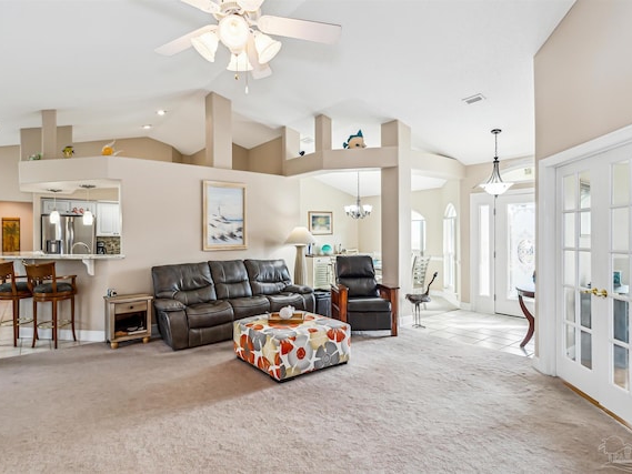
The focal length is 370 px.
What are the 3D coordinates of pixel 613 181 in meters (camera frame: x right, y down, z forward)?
(2.21, -0.41, 2.80)

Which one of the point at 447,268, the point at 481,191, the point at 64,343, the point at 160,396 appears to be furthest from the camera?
the point at 447,268

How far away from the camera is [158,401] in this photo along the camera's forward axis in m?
3.00

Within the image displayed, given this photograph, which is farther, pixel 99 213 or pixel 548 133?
pixel 99 213

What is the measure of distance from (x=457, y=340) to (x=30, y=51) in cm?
562

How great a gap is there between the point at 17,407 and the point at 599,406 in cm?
456

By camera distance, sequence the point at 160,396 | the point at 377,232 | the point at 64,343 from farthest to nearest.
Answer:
1. the point at 377,232
2. the point at 64,343
3. the point at 160,396

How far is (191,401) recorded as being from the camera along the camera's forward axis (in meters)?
3.00

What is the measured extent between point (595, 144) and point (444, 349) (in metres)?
2.64

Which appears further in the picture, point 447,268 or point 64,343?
point 447,268

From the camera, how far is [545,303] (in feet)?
11.7

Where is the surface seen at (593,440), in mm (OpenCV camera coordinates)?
(1814, 1330, 2460)

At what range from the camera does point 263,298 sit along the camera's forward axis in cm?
511

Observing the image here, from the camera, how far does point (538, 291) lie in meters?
3.66

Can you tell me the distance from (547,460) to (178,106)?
628cm

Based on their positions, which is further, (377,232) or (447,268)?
(377,232)

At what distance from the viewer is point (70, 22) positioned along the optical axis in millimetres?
3079

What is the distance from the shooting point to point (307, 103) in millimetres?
5549

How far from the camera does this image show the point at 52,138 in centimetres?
497

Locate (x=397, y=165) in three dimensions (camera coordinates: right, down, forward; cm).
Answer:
(121, -107, 556)

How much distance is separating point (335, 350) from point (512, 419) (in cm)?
161

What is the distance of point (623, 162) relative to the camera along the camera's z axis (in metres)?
2.71

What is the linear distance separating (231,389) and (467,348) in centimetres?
282
